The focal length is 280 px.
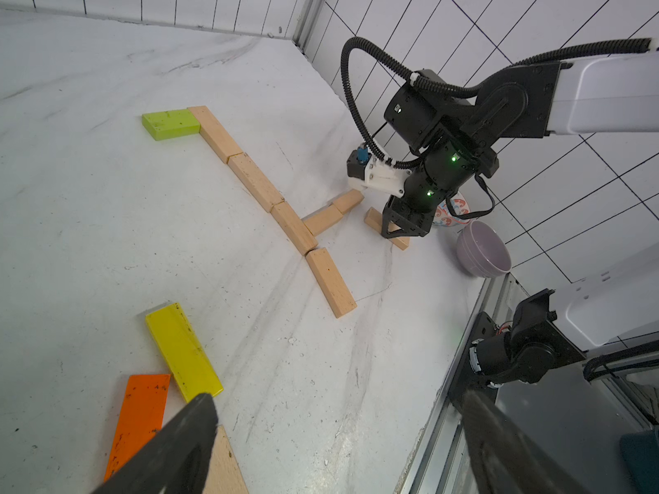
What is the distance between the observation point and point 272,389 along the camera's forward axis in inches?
10.96

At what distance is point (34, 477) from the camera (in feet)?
0.60

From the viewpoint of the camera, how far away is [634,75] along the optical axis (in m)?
0.22

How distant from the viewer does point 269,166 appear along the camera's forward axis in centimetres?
43.3

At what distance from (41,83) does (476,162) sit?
0.49 meters

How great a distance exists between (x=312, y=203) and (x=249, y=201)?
0.333 feet

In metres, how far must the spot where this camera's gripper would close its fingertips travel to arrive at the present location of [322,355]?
0.24

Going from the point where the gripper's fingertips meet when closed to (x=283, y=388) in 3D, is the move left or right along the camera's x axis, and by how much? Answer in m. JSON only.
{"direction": "left", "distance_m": 0.048}

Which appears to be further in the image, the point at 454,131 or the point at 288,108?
the point at 288,108

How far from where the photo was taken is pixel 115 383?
225 mm

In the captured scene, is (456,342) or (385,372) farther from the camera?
(456,342)

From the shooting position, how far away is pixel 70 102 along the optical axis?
32.2cm

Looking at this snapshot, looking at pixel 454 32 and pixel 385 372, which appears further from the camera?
pixel 454 32

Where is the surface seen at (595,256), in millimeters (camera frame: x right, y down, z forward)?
(535, 17, 551)

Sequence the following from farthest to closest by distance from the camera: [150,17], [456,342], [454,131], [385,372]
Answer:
[150,17]
[456,342]
[385,372]
[454,131]

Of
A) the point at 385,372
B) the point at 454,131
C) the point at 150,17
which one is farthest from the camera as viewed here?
the point at 150,17

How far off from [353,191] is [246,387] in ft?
1.08

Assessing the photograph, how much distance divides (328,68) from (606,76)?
0.64 meters

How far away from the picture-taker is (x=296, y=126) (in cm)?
52.1

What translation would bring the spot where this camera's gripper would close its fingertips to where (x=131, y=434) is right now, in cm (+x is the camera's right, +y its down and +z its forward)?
(-14.7, 7.8, 11.0)

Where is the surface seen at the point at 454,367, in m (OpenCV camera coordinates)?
(0.191, 0.171, 0.421)

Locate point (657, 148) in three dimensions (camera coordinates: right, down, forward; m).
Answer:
(0.538, -0.152, 0.447)

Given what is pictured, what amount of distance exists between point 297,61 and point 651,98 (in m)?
0.61

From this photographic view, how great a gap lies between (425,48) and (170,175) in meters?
0.57

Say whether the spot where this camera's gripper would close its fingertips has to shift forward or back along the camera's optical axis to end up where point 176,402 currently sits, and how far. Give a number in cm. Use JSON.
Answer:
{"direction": "forward", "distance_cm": 14.1}

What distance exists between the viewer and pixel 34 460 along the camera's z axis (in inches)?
7.37

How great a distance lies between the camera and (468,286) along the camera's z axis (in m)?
0.54
